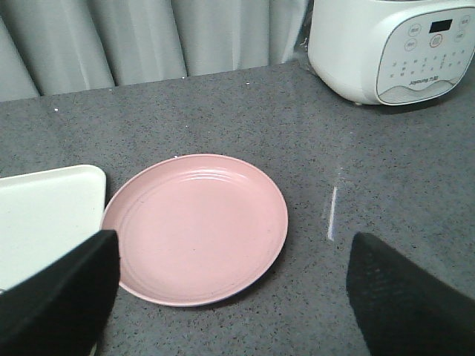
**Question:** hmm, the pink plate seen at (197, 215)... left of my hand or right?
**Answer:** left

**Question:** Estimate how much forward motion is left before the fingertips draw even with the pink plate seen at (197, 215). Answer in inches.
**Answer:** 10.8

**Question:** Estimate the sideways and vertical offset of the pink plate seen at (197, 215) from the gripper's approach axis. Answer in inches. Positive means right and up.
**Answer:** [-1.7, -5.3]

